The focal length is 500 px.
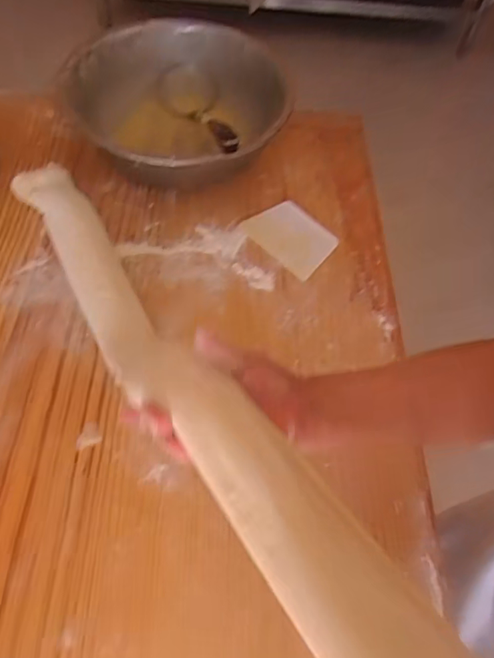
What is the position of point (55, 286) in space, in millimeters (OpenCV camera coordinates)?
(-254, -55, 667)

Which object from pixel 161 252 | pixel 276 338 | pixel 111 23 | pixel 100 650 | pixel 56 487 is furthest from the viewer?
pixel 111 23

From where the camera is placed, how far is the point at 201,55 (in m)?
0.79

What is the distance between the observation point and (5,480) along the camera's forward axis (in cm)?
52.4

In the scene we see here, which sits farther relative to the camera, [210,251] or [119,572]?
[210,251]

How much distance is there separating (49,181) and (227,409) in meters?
0.50

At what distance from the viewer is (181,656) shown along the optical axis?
45.5cm

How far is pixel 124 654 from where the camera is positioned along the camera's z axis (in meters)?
0.45

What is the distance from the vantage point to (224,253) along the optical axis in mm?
707

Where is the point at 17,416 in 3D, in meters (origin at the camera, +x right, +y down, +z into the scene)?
(-0.265, 0.101, 0.574)

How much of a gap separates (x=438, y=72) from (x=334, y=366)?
1.26 m

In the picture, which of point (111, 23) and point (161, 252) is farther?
point (111, 23)

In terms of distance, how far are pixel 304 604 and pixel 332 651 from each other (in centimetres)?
2.6

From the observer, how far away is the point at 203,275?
68.8 cm

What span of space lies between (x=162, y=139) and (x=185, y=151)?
4.2 centimetres

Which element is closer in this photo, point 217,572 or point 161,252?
point 217,572

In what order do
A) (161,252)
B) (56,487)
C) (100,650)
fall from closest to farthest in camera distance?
(100,650) → (56,487) → (161,252)

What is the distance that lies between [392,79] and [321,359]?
1.16 meters

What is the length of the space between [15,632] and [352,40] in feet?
4.94

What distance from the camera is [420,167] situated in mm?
1574

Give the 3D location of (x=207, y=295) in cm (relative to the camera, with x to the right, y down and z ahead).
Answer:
(-5.2, -4.3, 66.6)

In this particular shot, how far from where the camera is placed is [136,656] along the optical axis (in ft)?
1.48

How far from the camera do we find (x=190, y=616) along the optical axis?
18.64 inches
